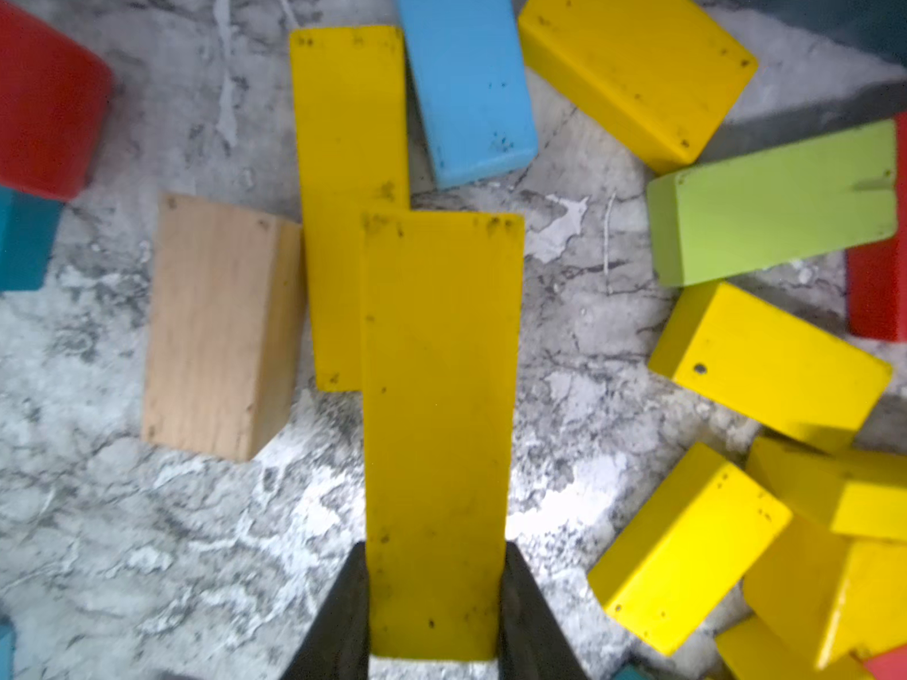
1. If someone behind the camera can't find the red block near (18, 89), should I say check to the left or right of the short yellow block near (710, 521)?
Left.
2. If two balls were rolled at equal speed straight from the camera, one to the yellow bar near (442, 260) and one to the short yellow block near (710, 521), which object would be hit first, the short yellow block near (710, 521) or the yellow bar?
The yellow bar.
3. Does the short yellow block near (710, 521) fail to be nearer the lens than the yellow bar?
Yes.
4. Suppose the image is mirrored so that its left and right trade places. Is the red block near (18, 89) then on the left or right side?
Right.
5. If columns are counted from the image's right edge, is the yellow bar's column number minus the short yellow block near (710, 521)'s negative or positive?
Positive.
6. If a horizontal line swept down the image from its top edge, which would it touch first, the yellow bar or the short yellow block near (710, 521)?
The yellow bar.
